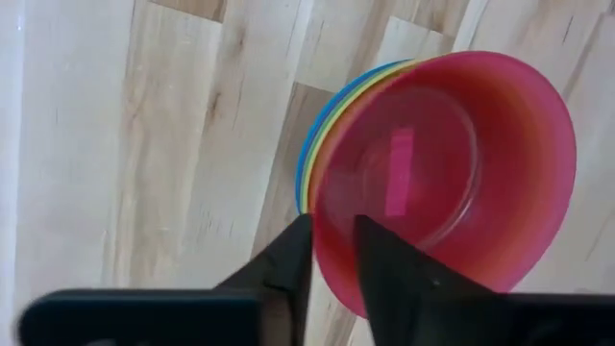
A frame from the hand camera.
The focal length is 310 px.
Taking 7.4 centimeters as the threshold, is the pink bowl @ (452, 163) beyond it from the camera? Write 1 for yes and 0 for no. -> 1
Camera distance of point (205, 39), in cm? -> Point (205, 39) sits about 16.2 centimeters away.
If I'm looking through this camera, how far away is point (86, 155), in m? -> It's about 0.171 meters away.
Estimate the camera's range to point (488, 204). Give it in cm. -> Close to 16.2 centimeters.
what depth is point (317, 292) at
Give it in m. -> Roughly 0.224 meters from the viewpoint.
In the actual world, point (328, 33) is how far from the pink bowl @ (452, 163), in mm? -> About 97 millimeters apart.
